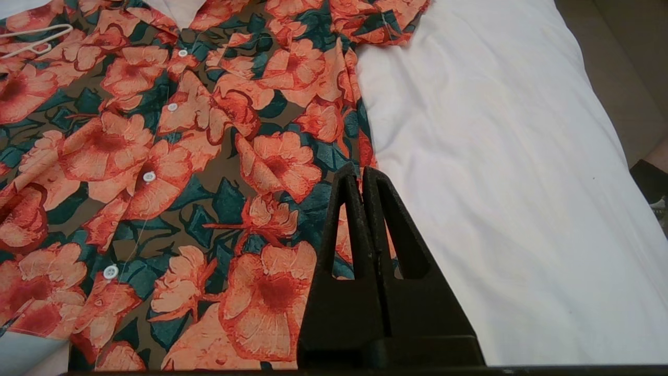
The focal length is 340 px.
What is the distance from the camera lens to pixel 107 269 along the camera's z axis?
0.985 ft

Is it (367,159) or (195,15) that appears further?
(195,15)

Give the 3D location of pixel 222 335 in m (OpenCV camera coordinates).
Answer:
(-0.092, 0.117, 0.271)

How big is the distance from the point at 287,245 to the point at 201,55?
305 mm

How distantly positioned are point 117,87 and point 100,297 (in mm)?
289

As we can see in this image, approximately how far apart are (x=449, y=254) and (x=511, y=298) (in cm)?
5.9

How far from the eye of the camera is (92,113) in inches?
16.30

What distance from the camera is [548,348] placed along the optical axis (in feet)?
0.833

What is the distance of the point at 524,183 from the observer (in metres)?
0.329

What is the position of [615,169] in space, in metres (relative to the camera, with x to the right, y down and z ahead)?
(0.288, -0.022, 0.343)

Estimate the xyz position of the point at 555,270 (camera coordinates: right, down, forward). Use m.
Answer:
(0.186, 0.067, 0.284)

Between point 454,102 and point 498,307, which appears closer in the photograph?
point 498,307

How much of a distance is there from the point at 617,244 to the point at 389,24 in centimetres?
34.1

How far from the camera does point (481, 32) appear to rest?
18.00 inches

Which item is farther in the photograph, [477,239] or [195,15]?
[195,15]

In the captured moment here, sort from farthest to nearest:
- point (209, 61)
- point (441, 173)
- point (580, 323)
1. point (209, 61)
2. point (441, 173)
3. point (580, 323)

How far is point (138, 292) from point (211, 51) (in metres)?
0.317

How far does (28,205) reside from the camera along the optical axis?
338 millimetres

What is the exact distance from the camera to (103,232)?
321 millimetres

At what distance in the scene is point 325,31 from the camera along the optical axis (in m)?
0.471

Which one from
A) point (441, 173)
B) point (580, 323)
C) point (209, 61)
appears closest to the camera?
point (580, 323)

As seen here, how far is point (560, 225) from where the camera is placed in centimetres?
30.5
